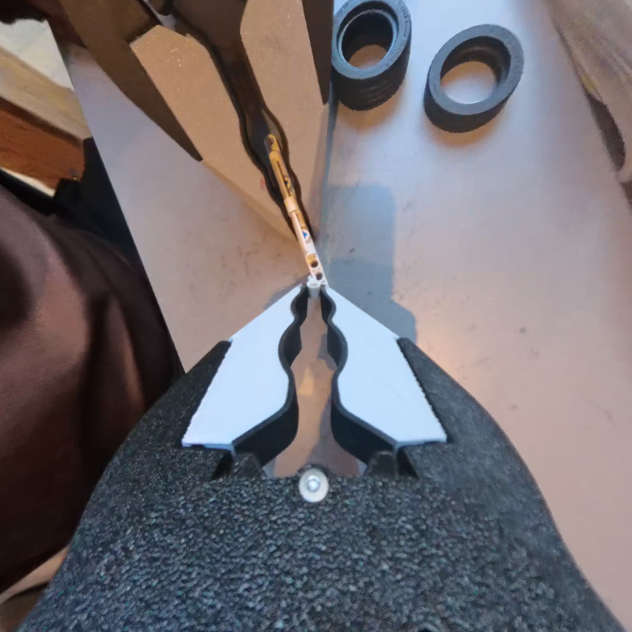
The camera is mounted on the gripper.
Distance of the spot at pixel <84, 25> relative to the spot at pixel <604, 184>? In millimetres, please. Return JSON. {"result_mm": 228}
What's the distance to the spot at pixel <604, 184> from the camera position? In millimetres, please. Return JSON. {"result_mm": 131}
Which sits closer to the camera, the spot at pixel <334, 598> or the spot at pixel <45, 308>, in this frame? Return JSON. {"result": "spot at pixel <334, 598>"}
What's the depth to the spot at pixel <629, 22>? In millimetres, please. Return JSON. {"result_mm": 104}
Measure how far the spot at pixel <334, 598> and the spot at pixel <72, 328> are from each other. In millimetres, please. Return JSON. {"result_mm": 285}
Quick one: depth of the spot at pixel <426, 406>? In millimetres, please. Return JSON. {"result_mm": 72}
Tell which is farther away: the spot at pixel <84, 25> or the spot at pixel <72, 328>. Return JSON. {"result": "spot at pixel <72, 328>"}
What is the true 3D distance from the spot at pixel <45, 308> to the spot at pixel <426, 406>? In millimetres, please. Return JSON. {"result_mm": 297}
